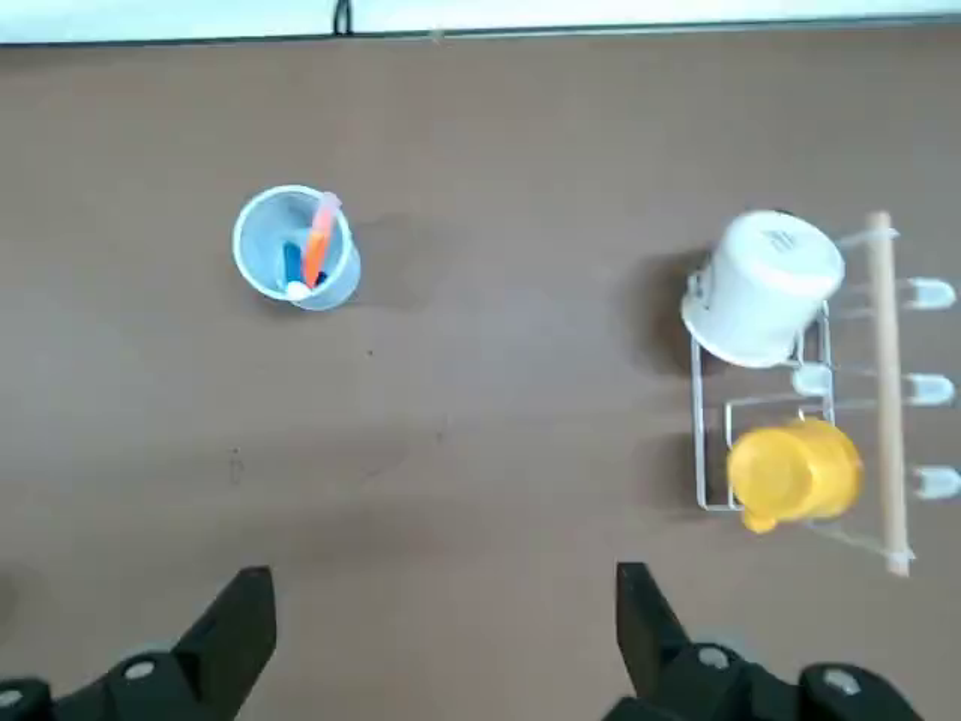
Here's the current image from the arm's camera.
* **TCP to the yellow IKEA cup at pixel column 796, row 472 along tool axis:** 241 millimetres
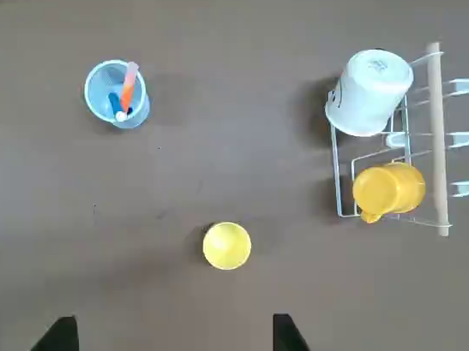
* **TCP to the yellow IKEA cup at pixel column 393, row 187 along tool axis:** 287 millimetres
